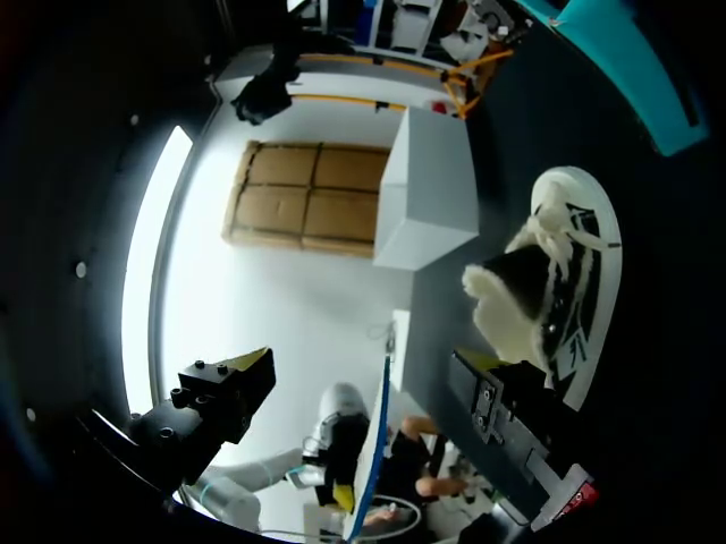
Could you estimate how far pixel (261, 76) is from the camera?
I'd estimate 42.9 inches.
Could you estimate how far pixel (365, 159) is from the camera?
I'd estimate 62.6 inches.
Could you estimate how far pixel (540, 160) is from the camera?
I'd estimate 8.8 inches.
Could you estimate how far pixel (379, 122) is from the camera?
I'd estimate 69.2 inches.
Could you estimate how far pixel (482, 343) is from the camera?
I'd estimate 13.1 inches.
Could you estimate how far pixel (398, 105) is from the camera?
I'd estimate 48.8 inches.
